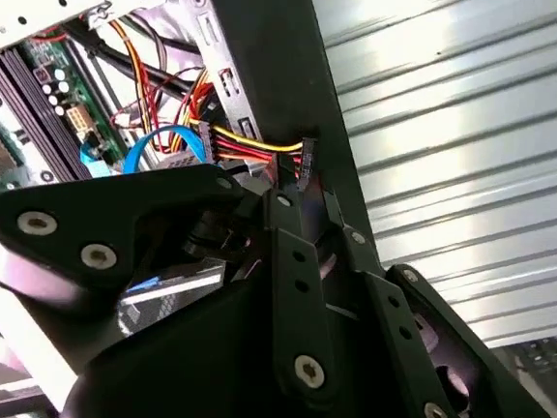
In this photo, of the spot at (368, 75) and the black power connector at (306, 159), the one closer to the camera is the black power connector at (306, 159).
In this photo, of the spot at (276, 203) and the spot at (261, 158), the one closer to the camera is the spot at (276, 203).
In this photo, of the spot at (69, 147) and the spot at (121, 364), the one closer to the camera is the spot at (121, 364).
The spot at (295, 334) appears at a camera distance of 71 mm.
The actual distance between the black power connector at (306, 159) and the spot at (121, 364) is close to 117 mm.
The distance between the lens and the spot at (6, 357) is 78 mm.
